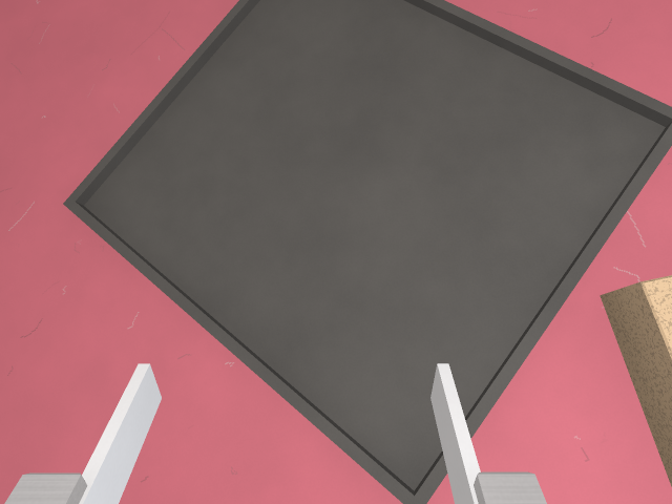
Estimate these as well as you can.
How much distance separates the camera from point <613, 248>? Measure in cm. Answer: about 21.7 cm
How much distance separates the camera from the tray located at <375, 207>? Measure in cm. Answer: about 24.0 cm
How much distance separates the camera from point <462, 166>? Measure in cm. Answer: about 23.7 cm
